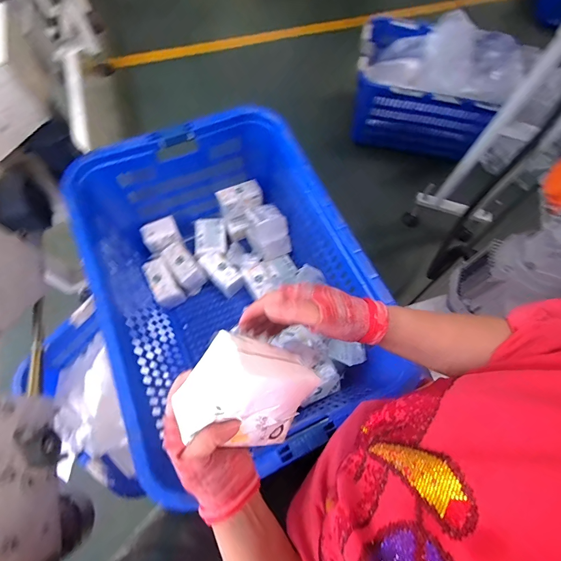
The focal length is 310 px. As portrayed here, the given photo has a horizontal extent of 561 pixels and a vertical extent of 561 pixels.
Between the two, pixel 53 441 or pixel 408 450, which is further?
pixel 53 441

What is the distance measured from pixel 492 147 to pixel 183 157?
1.630m

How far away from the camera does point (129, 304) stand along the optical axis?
26.14 inches

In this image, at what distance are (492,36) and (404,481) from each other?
2.042 metres

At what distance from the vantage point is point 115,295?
1.999 ft

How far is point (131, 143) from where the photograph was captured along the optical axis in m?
0.683

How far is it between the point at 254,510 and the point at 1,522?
0.400 m

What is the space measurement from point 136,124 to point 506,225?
2173mm

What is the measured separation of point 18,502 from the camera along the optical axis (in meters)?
0.455

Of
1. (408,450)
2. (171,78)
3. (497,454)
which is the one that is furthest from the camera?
(171,78)

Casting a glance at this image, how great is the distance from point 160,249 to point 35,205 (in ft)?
0.983

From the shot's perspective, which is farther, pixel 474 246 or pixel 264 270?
pixel 474 246

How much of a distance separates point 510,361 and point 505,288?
0.318 meters

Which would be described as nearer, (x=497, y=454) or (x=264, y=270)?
(x=497, y=454)

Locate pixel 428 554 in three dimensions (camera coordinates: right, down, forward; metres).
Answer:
(0.091, 0.169, 0.192)

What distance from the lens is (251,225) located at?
904 millimetres

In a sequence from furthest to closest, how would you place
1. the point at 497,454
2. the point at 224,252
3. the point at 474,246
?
1. the point at 474,246
2. the point at 224,252
3. the point at 497,454

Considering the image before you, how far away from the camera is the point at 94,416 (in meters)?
0.848

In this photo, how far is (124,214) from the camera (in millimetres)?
810

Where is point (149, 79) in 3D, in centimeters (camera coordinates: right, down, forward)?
(-82.6, -127.0, 196.6)

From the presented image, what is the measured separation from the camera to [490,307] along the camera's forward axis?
566 millimetres

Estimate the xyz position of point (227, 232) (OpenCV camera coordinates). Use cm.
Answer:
(-16.8, -15.0, 98.0)

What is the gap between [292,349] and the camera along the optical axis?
1.165 ft
